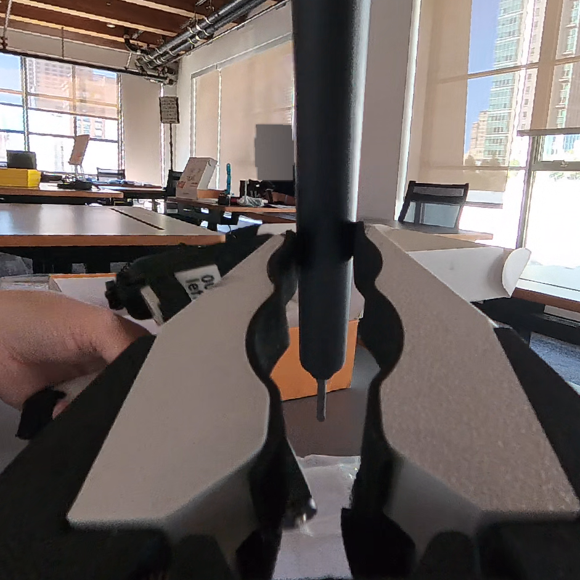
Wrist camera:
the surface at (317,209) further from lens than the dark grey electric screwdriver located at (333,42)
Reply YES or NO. YES
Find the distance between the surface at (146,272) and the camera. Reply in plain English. From the viewpoint of this photo, the surface at (146,272) is 35.2 cm away.
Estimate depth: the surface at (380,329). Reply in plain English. The range from the camera to the surface at (380,329) is 10.2 cm.
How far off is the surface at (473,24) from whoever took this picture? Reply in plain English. From the lens, the surface at (473,24) is about 402.7 cm away.
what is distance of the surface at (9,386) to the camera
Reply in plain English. The surface at (9,386) appears at a camera distance of 31.1 cm.
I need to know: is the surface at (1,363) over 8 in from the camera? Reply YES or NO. YES
